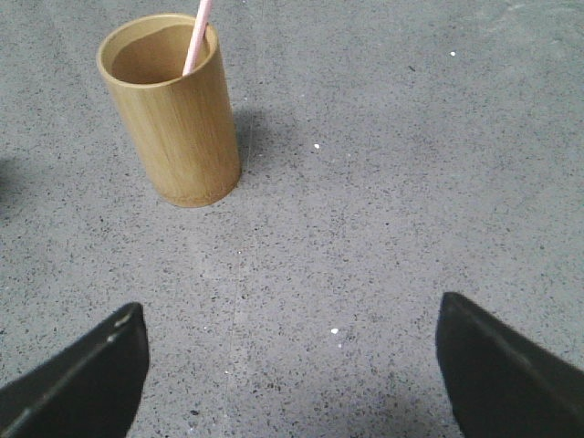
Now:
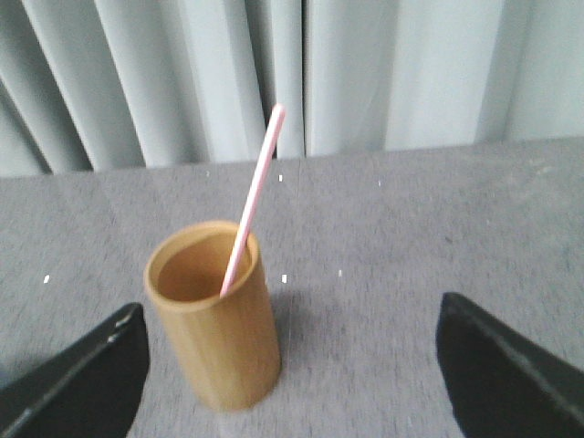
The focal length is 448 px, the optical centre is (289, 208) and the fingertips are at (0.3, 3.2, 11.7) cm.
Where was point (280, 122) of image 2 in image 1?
out of view
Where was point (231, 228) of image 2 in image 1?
[188, 19]
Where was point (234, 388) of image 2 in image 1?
[196, 180]
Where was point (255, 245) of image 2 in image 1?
[213, 37]
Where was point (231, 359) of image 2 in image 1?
[191, 150]
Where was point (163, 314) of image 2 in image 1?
[119, 94]
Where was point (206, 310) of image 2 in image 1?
[163, 92]
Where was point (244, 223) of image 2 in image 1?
[201, 11]
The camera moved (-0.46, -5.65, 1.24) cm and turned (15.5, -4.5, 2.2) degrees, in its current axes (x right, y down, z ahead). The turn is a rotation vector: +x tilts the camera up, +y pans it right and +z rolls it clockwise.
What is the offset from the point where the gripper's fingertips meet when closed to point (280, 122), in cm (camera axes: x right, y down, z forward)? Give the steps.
Same point in image 1: out of view, so can't triangulate
Depth ≈ 30.4 cm
Right of the camera = (x - centre x) × depth / focal length = (280 - 289) × 30.4 / 448 = -0.6 cm
Down from the camera = (y - centre y) × depth / focal length = (122 - 208) × 30.4 / 448 = -5.8 cm
Offset = (right, down, depth) - fingertips = (-0.6, -5.8, 30.4) - (0.3, 3.2, 11.7) = (-0.9, -9.0, 18.7) cm
Between the fingers? no
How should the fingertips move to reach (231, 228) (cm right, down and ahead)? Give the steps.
Same point in image 1: (188, 19)
Lens distortion: small
Without the rotation = (188, 19) rotated by (-15.5, 4.5, -2.2) degrees = (226, 155)
Parallax in y = 155 - 228 = -73 px
Pixels from centre = 155 - 208 = -53 px
Depth = (focal length × move down - pixels from centre × move ahead) / parallax = (448 × (-5.65) - (-53) × 1.24) / (-73) = (-2531.2 - (-65.72)) / (-73) = -2465.48 / (-73) = 33.8 cm
Right of the camera = (x - centre x) × depth / focal length = (231 - 289) × 33.8 / 448 = -4.4 cm
Down from the camera = (y - centre y) × depth / focal length = (228 - 208) × 33.8 / 448 = 1.5 cm
Offset = (right, down, depth) - fingertips = (-4.4, 1.5, 33.8) - (0.3, 3.2, 11.7) = (-4.7, -1.7, 22.1) cm
Between the fingers? no
